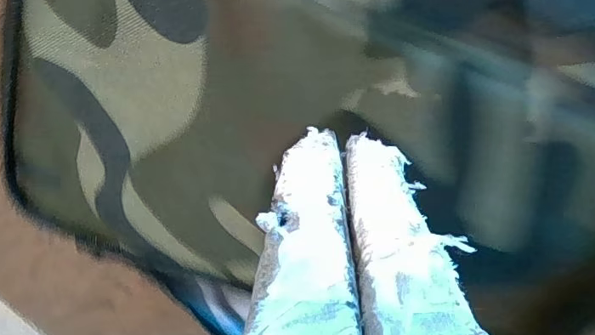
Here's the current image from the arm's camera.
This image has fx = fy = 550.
Weighing the point at (231, 153) against the point at (171, 270) for camera distance, the nearer is the point at (231, 153).
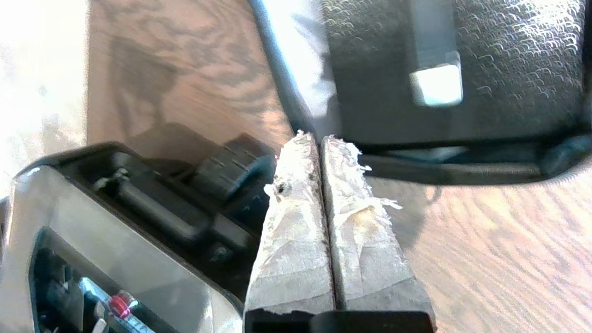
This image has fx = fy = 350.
Weighing the point at (143, 224) against the point at (243, 175) for camera distance, the nearer is the point at (143, 224).
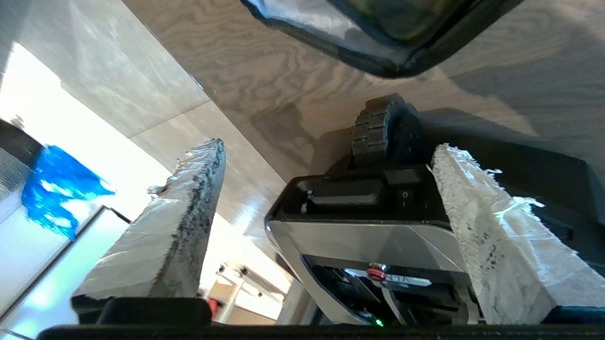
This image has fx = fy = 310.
Weighing the point at (572, 133) against the point at (343, 204) for camera distance, the nearer is the point at (343, 204).
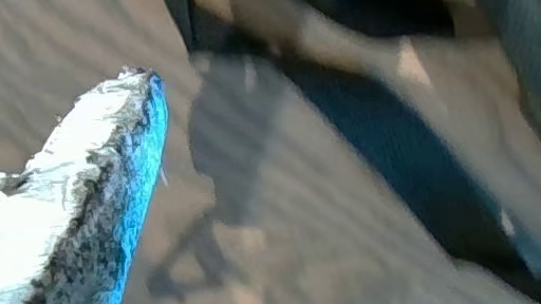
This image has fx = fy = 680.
Weighing the point at (254, 116) against the point at (518, 113) for camera distance, the nearer is the point at (518, 113).
